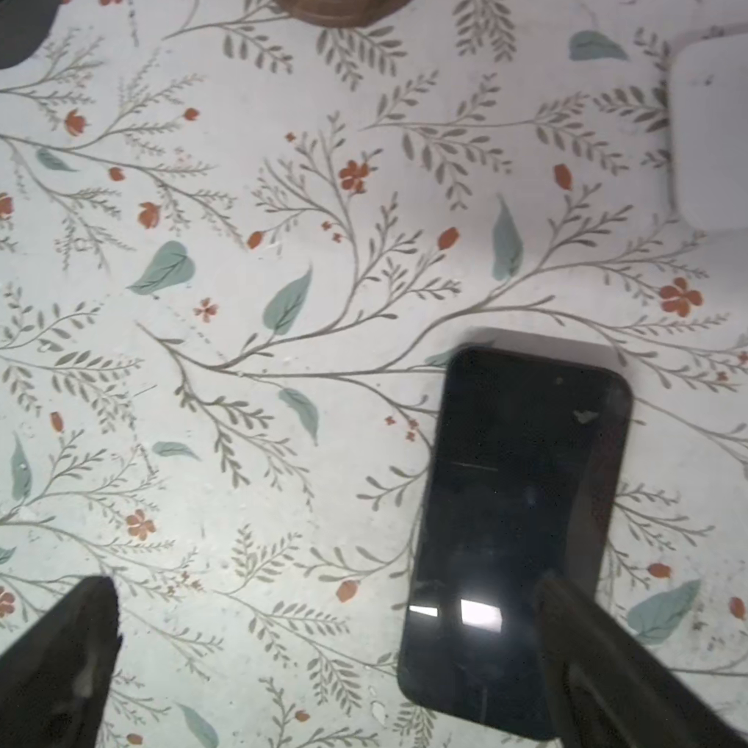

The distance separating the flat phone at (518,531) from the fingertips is 13.3 cm.
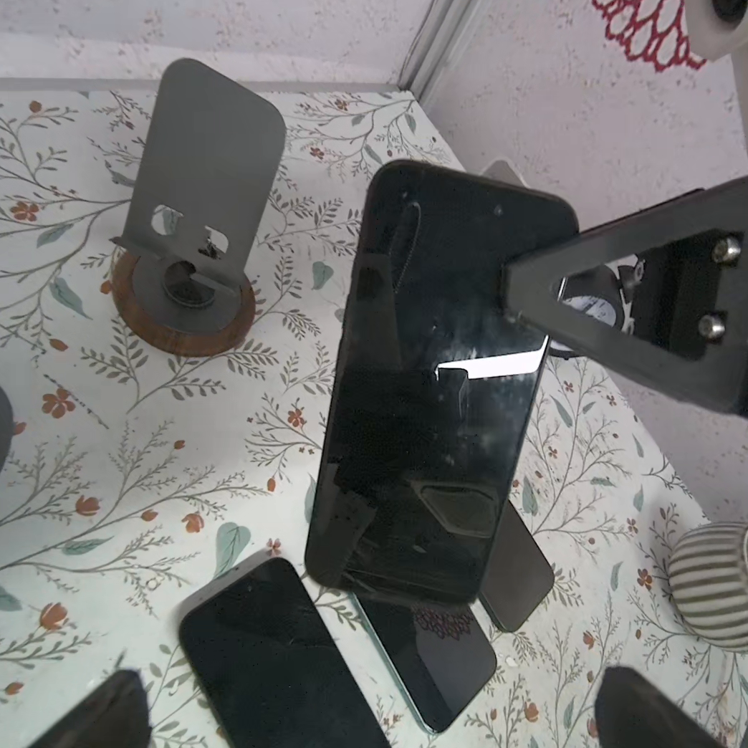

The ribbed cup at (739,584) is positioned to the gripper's right.
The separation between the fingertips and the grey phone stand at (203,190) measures 26.4 cm.
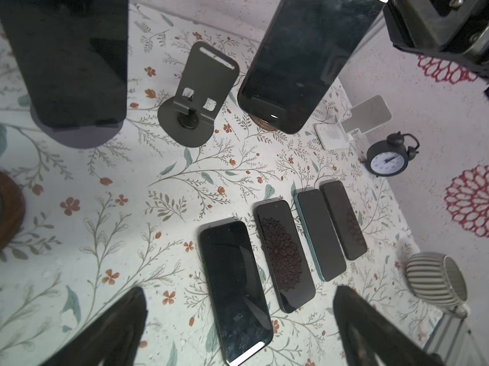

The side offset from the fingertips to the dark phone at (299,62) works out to 5.1 cm right.
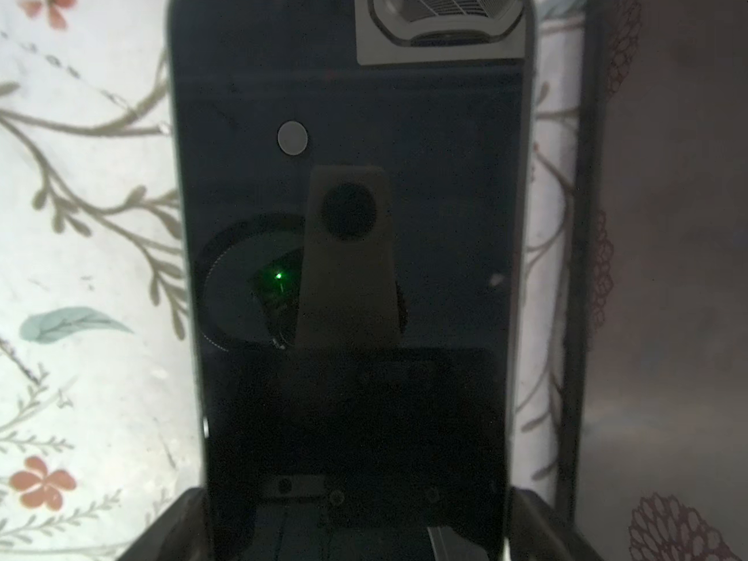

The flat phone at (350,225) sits 6.5 cm from the gripper's fingertips.
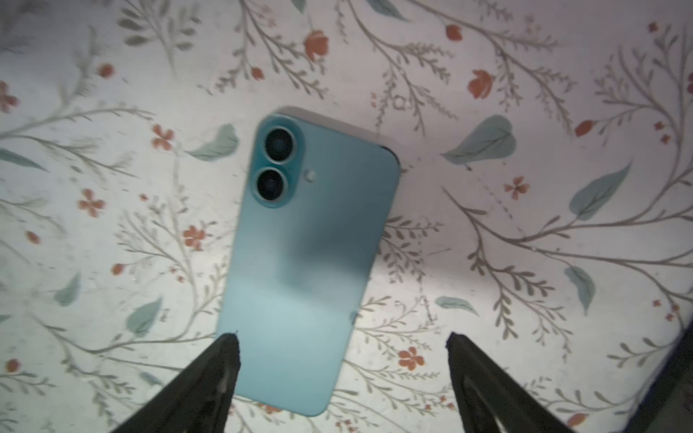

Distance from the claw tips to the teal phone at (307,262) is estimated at 4.7 cm.
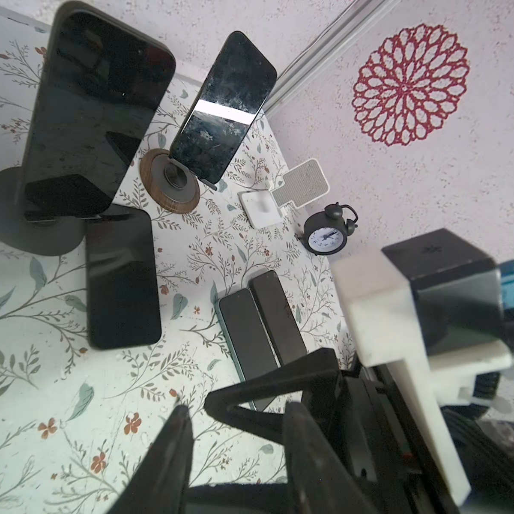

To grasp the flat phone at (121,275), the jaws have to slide left.
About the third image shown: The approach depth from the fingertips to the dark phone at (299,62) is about 13.4 cm.
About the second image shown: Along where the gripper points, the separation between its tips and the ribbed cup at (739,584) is 22.4 cm.
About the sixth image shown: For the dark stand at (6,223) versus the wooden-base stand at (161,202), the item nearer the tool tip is the dark stand.
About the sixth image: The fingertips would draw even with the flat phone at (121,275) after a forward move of 20.3 cm.
